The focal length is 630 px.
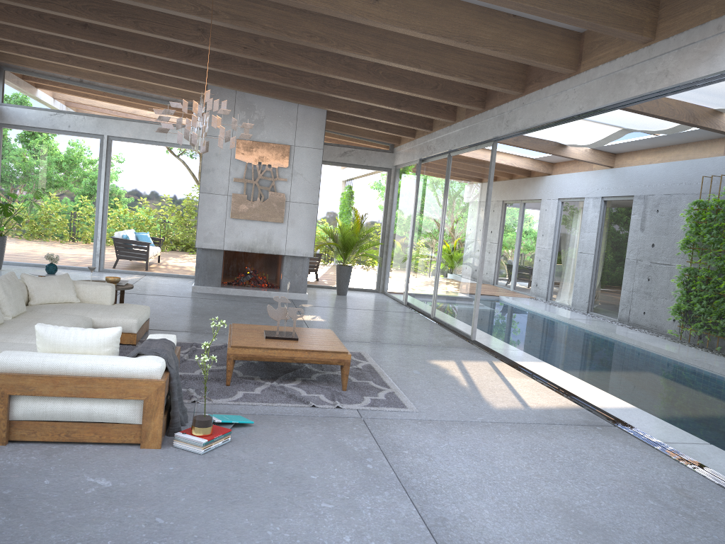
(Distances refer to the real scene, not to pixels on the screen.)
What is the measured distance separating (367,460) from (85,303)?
4.25 meters

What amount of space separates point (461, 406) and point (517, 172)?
12.4 meters

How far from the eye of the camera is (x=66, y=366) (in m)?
3.65

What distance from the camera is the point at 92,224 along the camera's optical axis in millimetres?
12414

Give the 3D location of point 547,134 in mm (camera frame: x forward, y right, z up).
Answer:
(11293, 3330, 2477)

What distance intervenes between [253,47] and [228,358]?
436 cm

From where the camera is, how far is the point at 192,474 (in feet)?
11.3

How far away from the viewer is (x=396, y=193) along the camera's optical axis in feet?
43.1

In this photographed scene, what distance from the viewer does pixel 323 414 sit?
15.6 feet

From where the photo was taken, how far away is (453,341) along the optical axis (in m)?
8.44

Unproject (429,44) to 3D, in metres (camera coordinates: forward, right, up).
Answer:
(7.02, 0.75, 2.55)

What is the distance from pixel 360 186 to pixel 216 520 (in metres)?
10.8

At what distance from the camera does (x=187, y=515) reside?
3.00 m

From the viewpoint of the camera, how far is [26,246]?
12.2m

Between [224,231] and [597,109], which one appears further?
[224,231]

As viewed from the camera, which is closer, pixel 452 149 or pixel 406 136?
pixel 452 149

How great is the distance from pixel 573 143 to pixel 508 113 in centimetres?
496

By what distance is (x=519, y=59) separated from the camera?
607 cm

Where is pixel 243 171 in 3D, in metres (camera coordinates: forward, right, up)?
(10.79, -2.04, 1.73)

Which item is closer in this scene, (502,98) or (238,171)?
(502,98)

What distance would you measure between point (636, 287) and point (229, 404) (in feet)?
30.7

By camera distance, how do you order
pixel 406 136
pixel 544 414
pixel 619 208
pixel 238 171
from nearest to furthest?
pixel 544 414 → pixel 238 171 → pixel 406 136 → pixel 619 208

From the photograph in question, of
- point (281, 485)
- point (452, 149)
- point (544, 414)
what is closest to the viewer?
point (281, 485)
